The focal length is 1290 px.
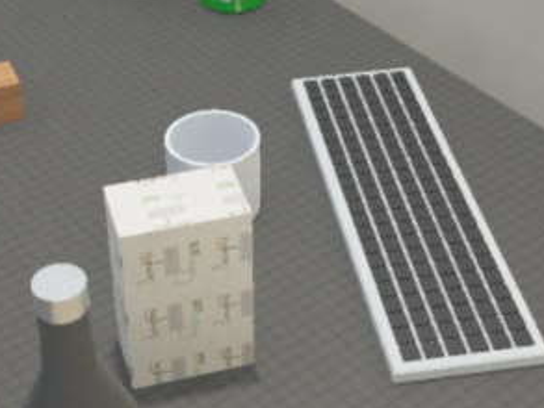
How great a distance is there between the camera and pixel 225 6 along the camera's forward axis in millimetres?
1500

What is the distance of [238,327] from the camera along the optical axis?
104.2 centimetres

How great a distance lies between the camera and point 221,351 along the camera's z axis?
1.053 meters

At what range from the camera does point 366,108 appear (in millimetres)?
1335

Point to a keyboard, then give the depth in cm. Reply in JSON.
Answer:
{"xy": [414, 230], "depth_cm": 117.8}

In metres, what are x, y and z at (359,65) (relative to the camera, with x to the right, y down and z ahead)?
(0.097, -0.153, 1.423)

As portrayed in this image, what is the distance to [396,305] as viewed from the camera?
110.3 centimetres

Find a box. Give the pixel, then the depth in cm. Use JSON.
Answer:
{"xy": [182, 273], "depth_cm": 98.9}

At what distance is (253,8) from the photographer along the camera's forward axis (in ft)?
4.970

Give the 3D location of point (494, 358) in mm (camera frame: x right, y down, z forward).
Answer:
(180, 125, 1059)

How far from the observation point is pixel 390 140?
4.221 feet

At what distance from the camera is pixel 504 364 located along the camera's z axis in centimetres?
106.3

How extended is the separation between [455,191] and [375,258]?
125 mm
